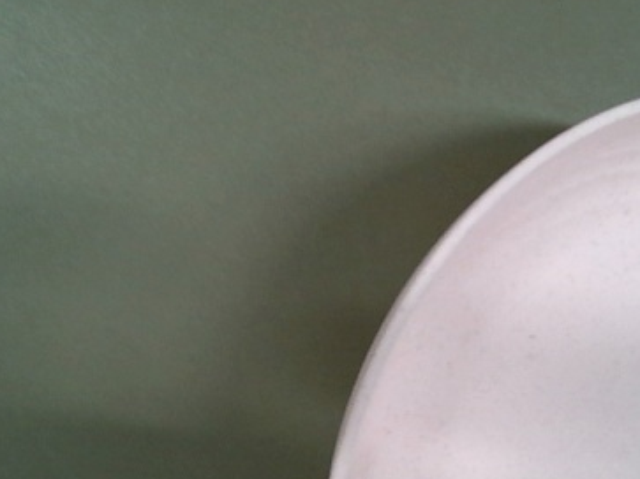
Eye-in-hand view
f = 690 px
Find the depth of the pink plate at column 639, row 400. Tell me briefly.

Close to 17.4 centimetres.

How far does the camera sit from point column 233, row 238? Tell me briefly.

Roughly 20.8 centimetres.

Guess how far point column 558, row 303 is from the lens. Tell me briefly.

16.5 centimetres.

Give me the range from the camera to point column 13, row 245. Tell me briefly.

Depth: 20.7 centimetres.

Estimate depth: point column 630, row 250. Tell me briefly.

Estimated at 16.4 centimetres.

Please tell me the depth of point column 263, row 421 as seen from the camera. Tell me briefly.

Its depth is about 21.2 centimetres.

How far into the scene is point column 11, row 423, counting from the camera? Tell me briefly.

Close to 21.0 centimetres.

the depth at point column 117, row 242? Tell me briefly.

About 20.7 centimetres.

